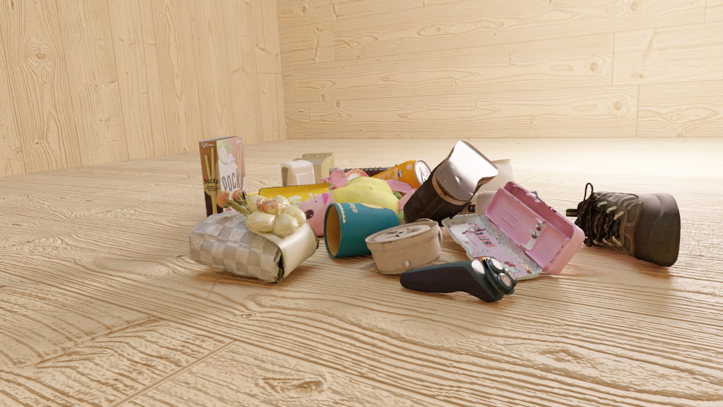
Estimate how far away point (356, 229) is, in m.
0.78
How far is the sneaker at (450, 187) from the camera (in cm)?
92.9
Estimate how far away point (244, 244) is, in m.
0.69
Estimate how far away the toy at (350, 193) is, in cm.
95.9
